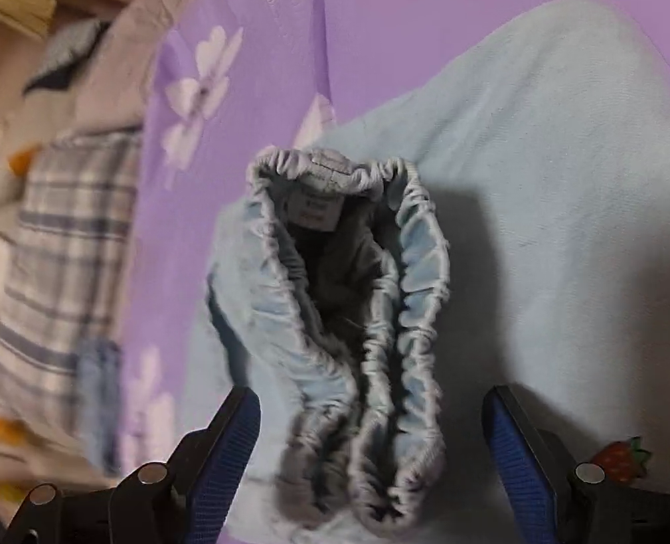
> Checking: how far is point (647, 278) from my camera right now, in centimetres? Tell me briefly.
From the viewpoint of this photo, point (647, 278) is 8.7 centimetres away.
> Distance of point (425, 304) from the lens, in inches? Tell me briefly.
From where the picture was taken, point (425, 304) is about 4.4 inches away.
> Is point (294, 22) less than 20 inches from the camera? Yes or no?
Yes.
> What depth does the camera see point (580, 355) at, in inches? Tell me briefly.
In camera coordinates, point (580, 355) has a depth of 3.9 inches.
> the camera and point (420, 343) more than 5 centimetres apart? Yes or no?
Yes.
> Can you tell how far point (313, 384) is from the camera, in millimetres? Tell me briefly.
Point (313, 384) sits 124 millimetres from the camera.
